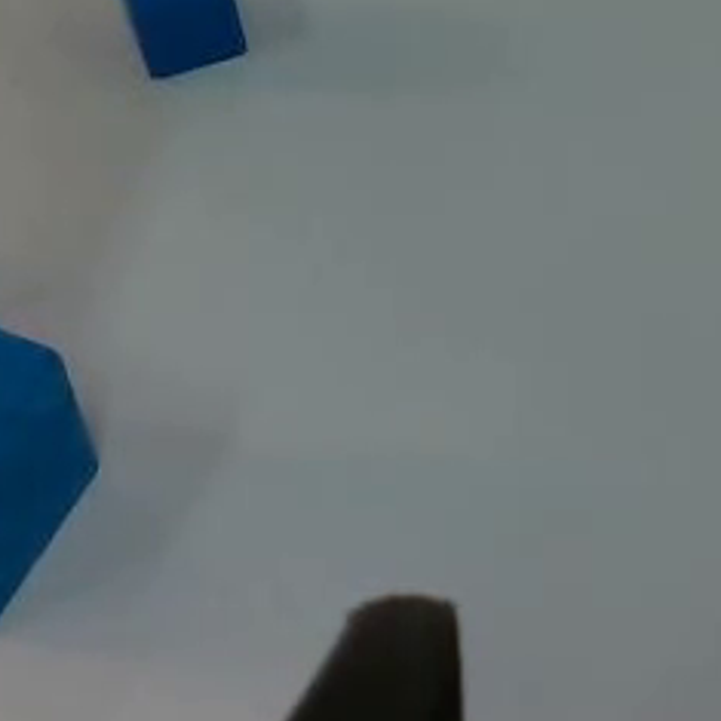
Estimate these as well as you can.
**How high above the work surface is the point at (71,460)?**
0.015 m.

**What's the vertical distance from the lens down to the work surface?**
0.384 m.

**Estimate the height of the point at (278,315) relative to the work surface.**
0.000 m.

